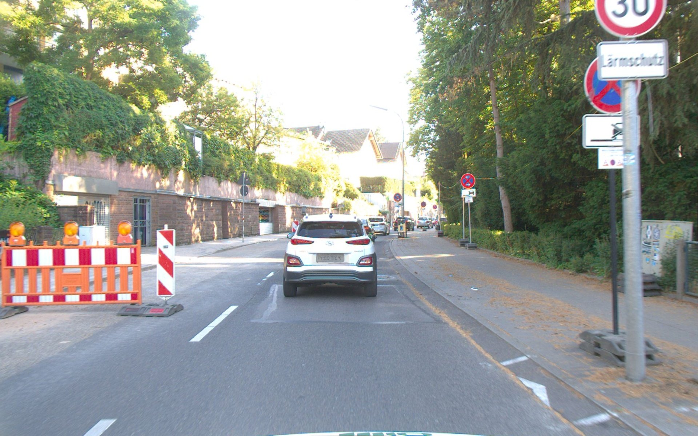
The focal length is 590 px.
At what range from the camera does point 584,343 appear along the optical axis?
21.4 ft

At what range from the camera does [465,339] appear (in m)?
7.51

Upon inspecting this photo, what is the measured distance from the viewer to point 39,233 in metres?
15.2

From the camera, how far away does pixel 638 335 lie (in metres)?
6.69

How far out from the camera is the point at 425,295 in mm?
11523

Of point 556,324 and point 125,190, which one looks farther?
point 125,190

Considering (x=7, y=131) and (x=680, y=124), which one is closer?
(x=680, y=124)

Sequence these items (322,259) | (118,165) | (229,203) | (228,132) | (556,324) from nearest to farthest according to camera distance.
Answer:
(556,324) → (322,259) → (118,165) → (229,203) → (228,132)

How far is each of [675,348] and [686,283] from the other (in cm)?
371

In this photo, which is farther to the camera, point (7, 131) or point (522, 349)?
point (7, 131)

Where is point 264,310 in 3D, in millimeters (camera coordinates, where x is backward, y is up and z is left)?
(-9714, -1513, 1489)

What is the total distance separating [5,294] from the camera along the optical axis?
11.0 meters

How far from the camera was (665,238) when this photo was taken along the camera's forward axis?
33.4 ft

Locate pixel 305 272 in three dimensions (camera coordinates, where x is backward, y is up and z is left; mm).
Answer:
(-10497, -991, 886)

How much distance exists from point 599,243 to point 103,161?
722 inches

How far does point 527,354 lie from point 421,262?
12155 millimetres

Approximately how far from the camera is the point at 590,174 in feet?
53.1

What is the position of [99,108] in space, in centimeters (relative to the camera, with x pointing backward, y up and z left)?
(-2273, 393, 987)

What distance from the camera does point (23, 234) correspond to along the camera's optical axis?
48.4 ft

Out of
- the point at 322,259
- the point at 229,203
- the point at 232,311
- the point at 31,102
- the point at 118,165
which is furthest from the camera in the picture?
the point at 229,203

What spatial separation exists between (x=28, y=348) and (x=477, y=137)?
29432 millimetres

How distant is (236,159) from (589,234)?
27978 millimetres

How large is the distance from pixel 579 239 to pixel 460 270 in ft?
9.88
